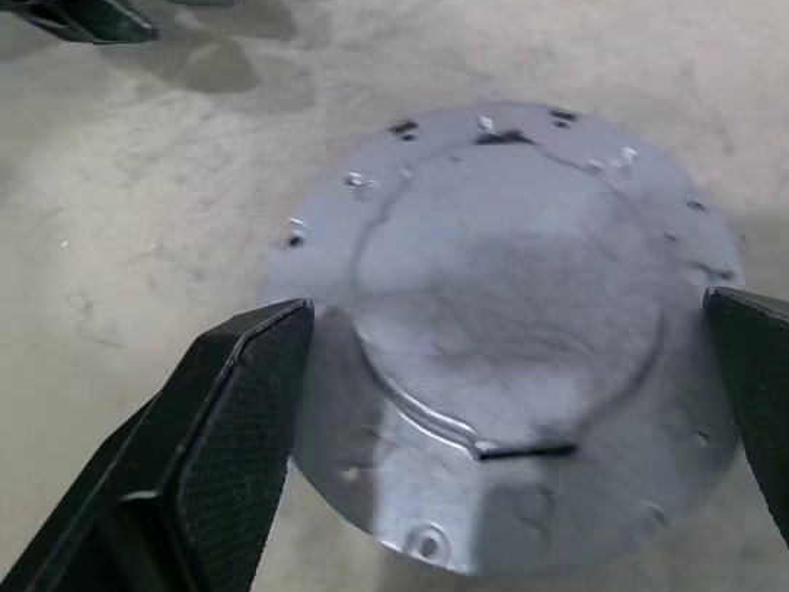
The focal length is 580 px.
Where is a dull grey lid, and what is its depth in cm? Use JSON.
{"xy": [510, 291], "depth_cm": 10.1}
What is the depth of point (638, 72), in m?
0.184
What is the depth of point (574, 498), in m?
0.084
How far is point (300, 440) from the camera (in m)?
0.097
